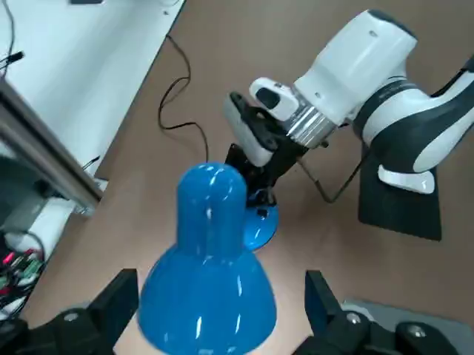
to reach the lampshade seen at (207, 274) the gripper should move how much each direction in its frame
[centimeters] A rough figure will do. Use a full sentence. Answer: The fingertips will meet the lampshade seen at (207, 274) after a gripper-frame move of 1 cm to the left, 1 cm up and 1 cm back.
